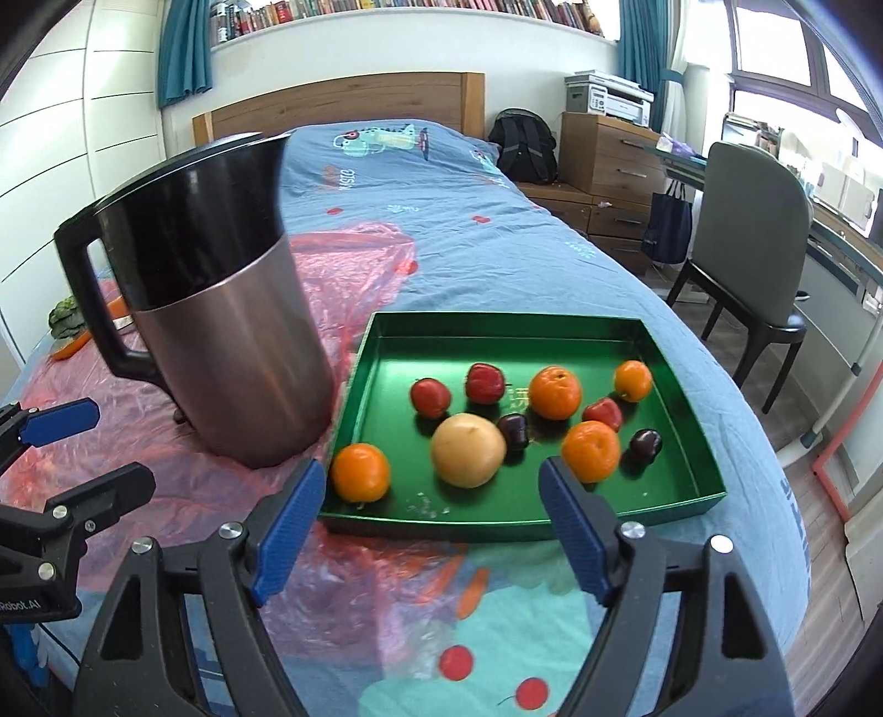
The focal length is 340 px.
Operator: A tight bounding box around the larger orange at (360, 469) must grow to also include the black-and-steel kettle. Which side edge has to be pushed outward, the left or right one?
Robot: left
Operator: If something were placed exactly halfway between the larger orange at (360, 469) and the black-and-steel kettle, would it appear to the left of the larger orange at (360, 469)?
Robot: yes
